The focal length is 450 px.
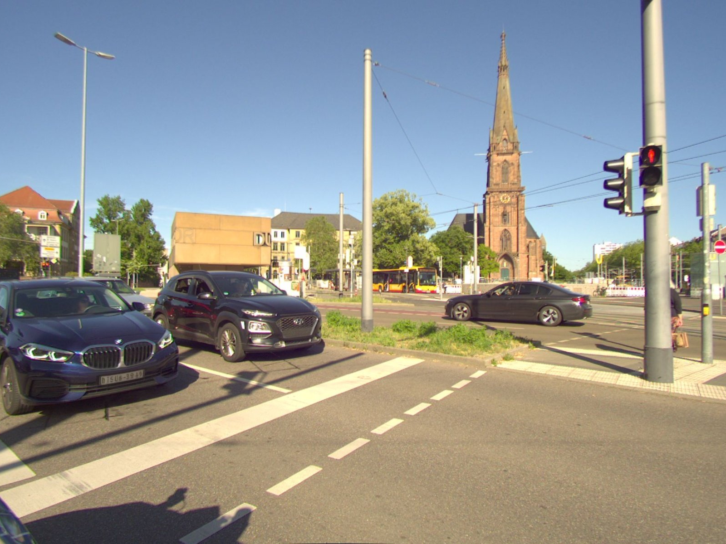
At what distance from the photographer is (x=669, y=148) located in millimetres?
6144

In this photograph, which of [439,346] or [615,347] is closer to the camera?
[439,346]

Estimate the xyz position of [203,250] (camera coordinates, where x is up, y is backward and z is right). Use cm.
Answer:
(202, -4267, -1539)

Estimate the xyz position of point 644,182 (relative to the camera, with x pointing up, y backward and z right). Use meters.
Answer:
(1.18, -6.31, 3.79)

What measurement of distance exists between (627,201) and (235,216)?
41.2 metres

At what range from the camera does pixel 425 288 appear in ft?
157

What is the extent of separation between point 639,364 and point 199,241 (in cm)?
4048

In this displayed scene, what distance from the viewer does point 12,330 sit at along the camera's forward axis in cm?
492

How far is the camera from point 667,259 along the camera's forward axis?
250 inches

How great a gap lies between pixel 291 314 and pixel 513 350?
166 inches

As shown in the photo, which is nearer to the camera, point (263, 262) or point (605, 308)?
point (605, 308)

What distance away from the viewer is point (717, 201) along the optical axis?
8.44 m

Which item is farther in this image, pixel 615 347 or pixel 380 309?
pixel 380 309

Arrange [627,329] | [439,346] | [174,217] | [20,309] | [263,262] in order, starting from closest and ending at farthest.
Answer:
[20,309] → [439,346] → [627,329] → [174,217] → [263,262]

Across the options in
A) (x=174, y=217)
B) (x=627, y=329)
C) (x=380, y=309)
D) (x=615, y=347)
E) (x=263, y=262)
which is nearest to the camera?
(x=615, y=347)

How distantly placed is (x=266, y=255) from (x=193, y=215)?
25.8ft

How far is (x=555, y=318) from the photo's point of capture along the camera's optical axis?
1506 centimetres

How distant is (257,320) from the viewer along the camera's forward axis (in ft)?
23.9

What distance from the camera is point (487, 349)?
28.2 feet

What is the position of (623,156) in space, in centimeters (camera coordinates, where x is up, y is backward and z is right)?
(163, -675, 377)

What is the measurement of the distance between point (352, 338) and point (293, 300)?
2.04 m

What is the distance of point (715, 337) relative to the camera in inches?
321

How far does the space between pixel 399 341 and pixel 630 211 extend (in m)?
5.02
